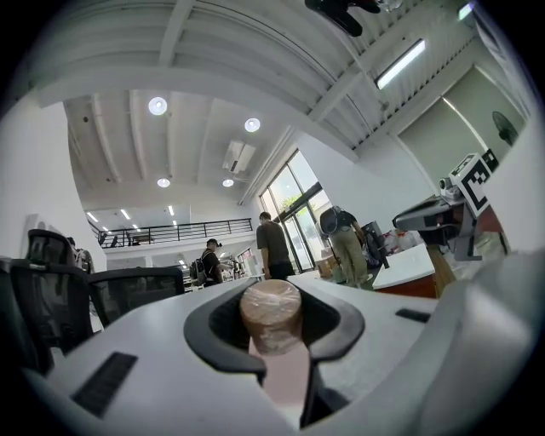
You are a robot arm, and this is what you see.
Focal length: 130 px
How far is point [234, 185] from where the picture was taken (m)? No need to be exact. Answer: about 7.1 m
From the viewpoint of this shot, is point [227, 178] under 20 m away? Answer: yes
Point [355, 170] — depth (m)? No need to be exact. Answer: about 2.9 m
